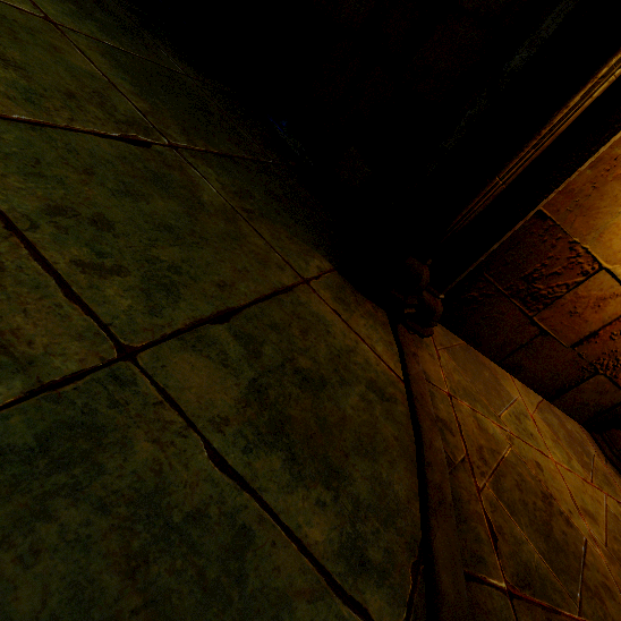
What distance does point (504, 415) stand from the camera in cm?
263

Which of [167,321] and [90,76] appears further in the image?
[90,76]

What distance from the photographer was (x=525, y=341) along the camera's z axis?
316 cm

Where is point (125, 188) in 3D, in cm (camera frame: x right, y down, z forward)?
(-80, -52, 165)

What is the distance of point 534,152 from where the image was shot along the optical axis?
206 cm

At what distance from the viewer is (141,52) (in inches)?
118

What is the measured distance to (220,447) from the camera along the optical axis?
1051mm

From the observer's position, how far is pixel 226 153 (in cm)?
264

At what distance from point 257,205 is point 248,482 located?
1773 mm

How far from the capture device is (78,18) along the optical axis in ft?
8.82

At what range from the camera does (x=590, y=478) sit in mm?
2813

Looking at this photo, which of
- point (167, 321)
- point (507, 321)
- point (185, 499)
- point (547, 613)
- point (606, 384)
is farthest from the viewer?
point (606, 384)

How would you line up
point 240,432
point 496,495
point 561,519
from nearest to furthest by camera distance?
1. point 240,432
2. point 496,495
3. point 561,519

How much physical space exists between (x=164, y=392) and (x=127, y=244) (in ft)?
2.13

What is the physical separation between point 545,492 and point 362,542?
5.83 ft

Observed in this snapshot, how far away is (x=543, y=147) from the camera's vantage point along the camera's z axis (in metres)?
2.08

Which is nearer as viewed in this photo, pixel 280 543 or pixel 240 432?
pixel 280 543

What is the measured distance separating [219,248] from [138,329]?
69 cm

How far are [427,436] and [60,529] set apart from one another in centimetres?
141

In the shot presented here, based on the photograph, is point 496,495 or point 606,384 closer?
point 496,495

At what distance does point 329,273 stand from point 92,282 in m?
1.39

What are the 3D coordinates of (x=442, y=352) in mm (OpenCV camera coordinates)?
(1018, 332, 2725)

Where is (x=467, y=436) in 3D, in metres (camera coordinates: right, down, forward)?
(0.94, 0.75, 2.08)
